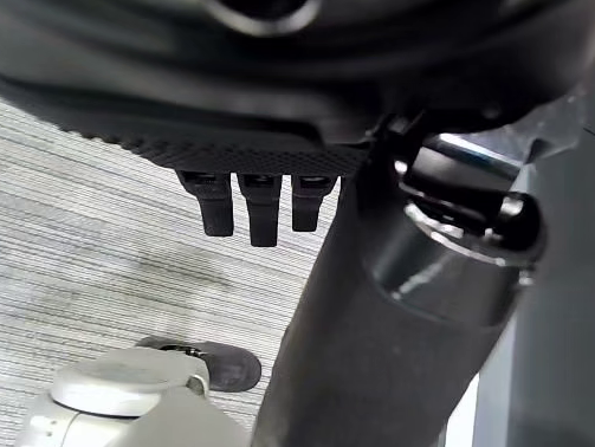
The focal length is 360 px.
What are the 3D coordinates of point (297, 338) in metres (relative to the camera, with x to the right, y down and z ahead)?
(0.000, 0.031, 0.093)

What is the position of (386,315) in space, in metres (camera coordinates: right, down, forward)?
(0.018, 0.018, 0.071)

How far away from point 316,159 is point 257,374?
1.905 feet

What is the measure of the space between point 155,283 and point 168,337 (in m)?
0.088

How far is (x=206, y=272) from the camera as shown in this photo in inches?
23.62

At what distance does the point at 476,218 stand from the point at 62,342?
2.013 ft

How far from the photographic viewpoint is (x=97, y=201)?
57.1 cm

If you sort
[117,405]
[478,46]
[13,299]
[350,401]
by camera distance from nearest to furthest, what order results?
[478,46], [350,401], [117,405], [13,299]

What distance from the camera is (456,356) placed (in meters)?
0.071

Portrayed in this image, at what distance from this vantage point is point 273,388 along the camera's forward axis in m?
0.104

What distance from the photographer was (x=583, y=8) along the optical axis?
0.158ft

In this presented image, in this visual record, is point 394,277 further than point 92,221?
No

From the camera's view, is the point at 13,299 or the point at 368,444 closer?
the point at 368,444

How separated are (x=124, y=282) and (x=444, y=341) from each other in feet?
1.899

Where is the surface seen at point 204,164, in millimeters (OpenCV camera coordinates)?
(-23, -14, 89)

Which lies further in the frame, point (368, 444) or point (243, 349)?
point (243, 349)

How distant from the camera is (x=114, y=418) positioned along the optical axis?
0.784ft

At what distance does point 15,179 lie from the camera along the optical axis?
21.43 inches

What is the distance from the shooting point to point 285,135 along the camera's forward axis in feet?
0.223

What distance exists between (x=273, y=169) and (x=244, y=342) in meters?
0.557

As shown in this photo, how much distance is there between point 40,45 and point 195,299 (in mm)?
572

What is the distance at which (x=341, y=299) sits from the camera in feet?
0.257

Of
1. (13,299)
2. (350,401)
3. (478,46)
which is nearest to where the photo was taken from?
(478,46)
